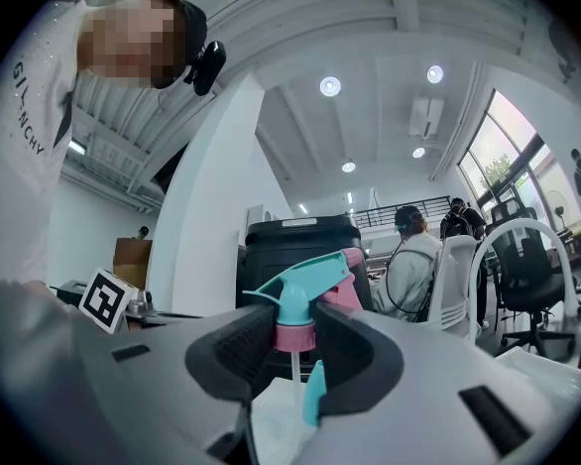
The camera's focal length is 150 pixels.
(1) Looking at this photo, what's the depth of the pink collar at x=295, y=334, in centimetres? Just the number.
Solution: 9.0
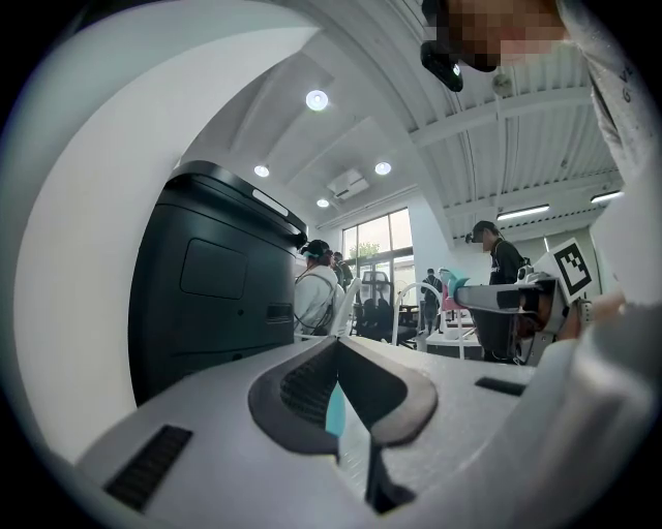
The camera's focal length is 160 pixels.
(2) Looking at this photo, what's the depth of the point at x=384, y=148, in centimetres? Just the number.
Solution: 358.3
